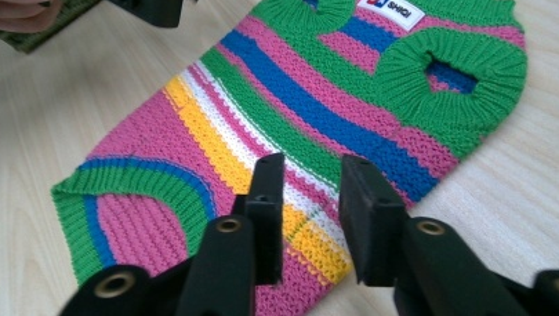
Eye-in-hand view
Out of pixel column 443, row 10 and pixel column 120, row 21, which one is the farther away? Answer in a sentence.
=> I think pixel column 120, row 21.
Looking at this photo, what's the depth of pixel column 400, row 75? Answer in a sentence.
=> The depth is 15.4 centimeters.
What distance separates pixel column 298, row 87 from the camera? Tell me briefly.
=> Estimated at 17.0 centimeters.
Which is closer: pixel column 33, row 133, pixel column 556, row 224? Answer in a sentence.
=> I'd say pixel column 556, row 224.
